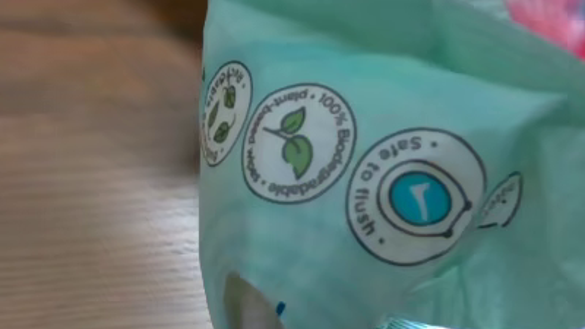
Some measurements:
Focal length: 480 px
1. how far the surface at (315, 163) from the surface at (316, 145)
About 3mm
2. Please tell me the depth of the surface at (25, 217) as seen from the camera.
About 140mm
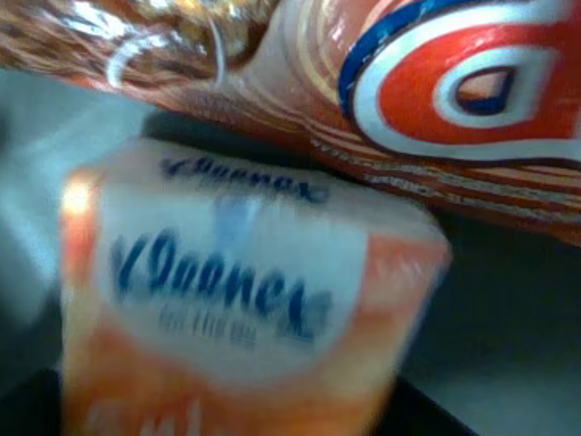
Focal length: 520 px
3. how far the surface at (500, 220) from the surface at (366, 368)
About 32mm
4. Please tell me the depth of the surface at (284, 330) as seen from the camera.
About 73mm
